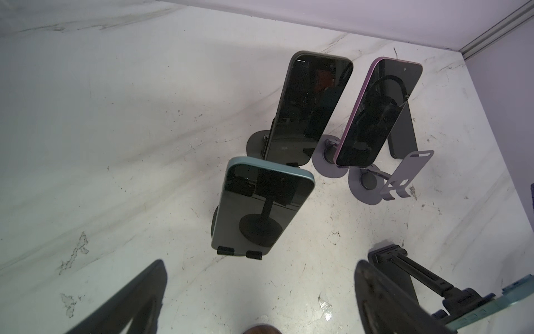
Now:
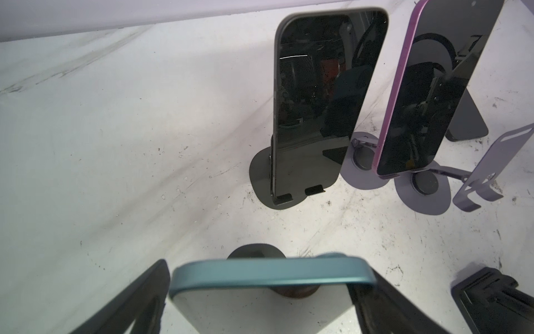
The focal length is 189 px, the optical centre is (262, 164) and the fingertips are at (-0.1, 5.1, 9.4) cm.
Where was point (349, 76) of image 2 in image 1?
[333, 92]
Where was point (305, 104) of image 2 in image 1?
[295, 106]
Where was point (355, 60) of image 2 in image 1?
[341, 80]
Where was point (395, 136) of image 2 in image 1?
[351, 140]
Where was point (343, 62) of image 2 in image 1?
[334, 78]
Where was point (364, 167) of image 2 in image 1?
[330, 160]
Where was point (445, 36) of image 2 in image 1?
[401, 79]
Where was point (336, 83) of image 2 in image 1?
[324, 94]
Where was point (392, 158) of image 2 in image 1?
[347, 155]
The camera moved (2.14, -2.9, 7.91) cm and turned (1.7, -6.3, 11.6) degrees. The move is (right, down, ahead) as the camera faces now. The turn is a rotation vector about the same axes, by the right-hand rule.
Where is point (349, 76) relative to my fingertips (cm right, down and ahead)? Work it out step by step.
Match in image 1: (333, 92)
Lens distortion: small, but non-square pixels can throw off triangulation
Depth ~ 12.8 cm
Right of the camera ~ 5.9 cm
Down from the camera ~ -5.6 cm
Offset = (right, down, depth) - fingertips = (5.9, -5.6, 12.8) - (-0.1, 5.1, 9.4) = (6.0, -10.7, 3.4) cm
If I closed now, would that point be between the fingertips? no
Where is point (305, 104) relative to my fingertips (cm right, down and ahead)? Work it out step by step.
Match in image 1: (295, 106)
Lens distortion: small
Without the rotation = (295, 106) rotated by (-1.7, 6.3, -11.6) degrees = (304, 103)
Parallax in x = 304 - 305 = -1 px, too small to triangulate
Depth ~ 13.2 cm
Right of the camera ~ 3.0 cm
Down from the camera ~ -3.9 cm
Offset = (right, down, depth) - fingertips = (3.0, -3.9, 13.2) - (-0.1, 5.1, 9.4) = (3.1, -9.0, 3.8) cm
If I closed now, would that point be between the fingertips? no
